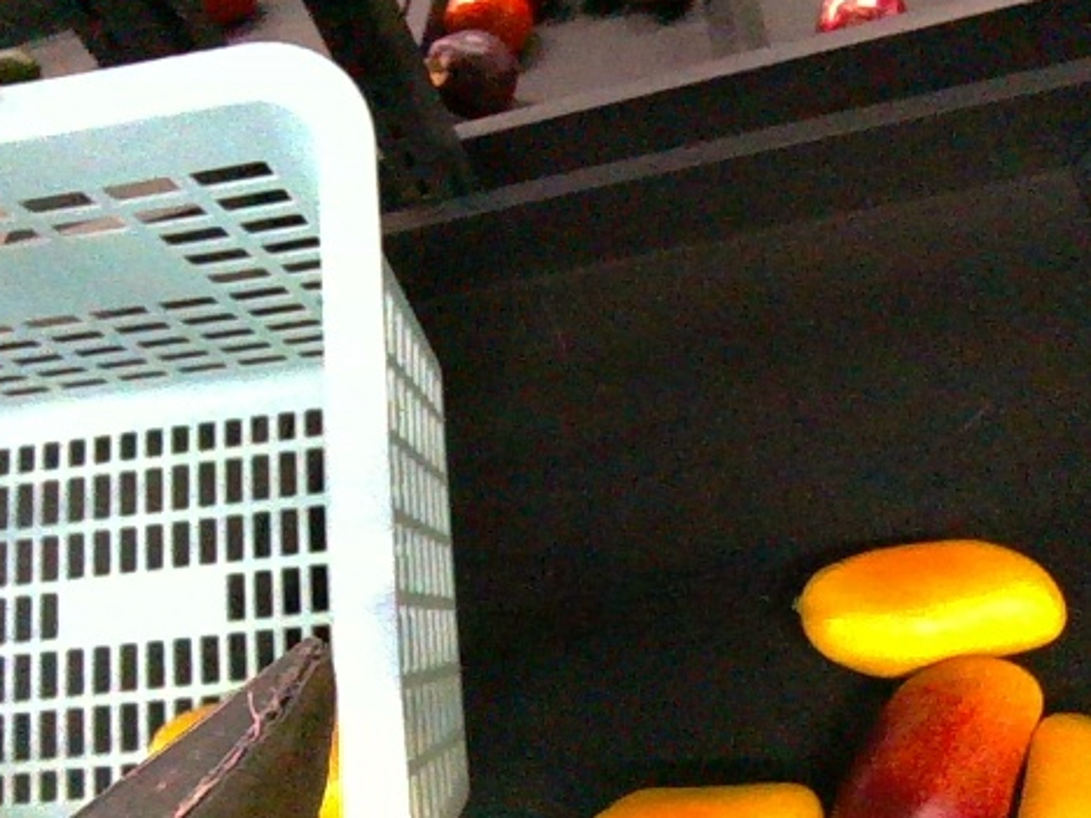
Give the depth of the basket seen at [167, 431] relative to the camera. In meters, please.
Approximately 0.464 meters.
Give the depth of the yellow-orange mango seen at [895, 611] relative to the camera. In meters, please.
Approximately 0.427 meters.
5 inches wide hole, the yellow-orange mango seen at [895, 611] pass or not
Yes
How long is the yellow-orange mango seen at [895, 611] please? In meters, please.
Roughly 0.115 meters.
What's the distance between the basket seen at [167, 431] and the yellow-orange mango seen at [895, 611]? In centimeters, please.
Straight line: 36.6 centimeters.
